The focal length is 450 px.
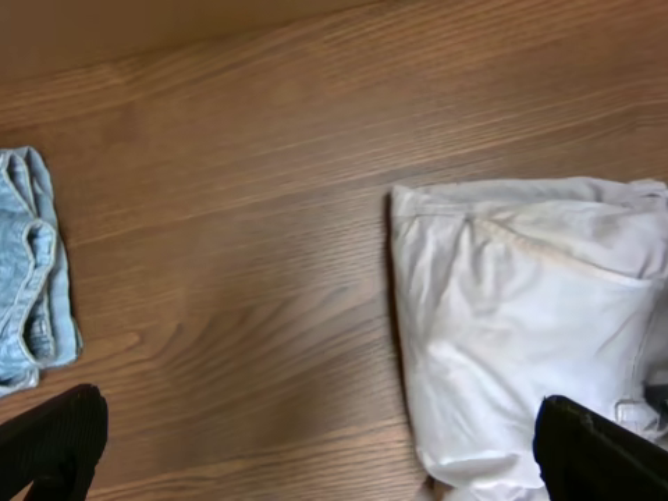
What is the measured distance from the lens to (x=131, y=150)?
0.412 m

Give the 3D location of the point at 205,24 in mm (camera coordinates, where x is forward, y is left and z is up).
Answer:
(398, 115, 201)

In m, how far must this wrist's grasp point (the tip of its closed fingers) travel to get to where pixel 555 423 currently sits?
0.047

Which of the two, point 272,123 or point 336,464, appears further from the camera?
point 272,123

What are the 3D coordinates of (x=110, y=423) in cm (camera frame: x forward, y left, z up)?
(38.3, 19.3, -15.0)

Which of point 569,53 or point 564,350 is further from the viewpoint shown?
point 569,53

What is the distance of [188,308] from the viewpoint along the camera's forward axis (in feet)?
1.300

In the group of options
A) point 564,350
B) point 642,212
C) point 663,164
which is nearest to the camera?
point 564,350

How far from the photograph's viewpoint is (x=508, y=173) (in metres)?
0.415

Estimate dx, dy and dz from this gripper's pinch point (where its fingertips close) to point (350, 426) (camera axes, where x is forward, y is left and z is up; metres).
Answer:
(0.292, -0.017, -0.117)

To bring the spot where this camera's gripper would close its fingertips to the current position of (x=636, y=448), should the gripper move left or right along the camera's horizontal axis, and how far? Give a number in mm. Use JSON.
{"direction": "right", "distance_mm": 50}

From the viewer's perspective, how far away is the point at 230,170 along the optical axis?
0.411 meters

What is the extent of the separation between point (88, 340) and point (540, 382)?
38.1cm

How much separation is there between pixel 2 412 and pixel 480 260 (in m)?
0.427

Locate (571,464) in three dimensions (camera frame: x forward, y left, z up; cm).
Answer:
(8.3, -4.4, -3.9)

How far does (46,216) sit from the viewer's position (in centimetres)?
38.6

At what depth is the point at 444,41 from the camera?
16.87 inches

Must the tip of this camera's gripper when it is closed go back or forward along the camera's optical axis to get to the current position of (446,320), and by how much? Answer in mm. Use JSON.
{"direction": "forward", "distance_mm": 262}

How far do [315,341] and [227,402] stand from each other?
92 millimetres

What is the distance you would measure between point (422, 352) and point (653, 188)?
26.0 centimetres

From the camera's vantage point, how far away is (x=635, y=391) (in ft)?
1.200

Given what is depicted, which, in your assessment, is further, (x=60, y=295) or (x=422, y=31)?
(x=422, y=31)

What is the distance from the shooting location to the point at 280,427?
0.386 meters

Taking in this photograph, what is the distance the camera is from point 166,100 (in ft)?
1.370

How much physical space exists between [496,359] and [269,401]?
0.191 m

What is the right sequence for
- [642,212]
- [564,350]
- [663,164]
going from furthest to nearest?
[663,164]
[642,212]
[564,350]

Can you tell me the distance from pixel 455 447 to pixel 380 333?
10.8 cm
